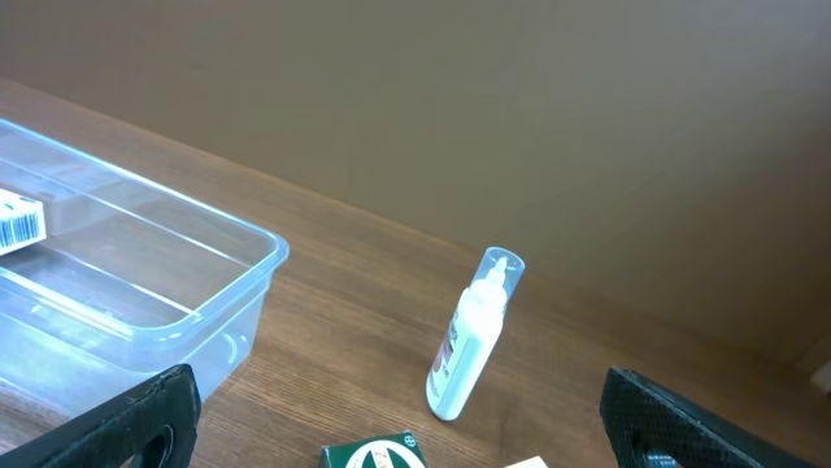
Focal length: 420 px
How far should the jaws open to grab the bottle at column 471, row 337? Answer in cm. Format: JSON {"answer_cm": 3.5}
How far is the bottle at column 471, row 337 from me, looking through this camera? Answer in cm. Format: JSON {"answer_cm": 29.7}
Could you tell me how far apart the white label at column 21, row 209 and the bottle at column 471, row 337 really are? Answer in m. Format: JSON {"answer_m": 0.361}
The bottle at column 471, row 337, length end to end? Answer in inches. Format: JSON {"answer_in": 5.6}
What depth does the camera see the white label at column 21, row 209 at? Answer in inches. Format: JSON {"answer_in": 12.8}
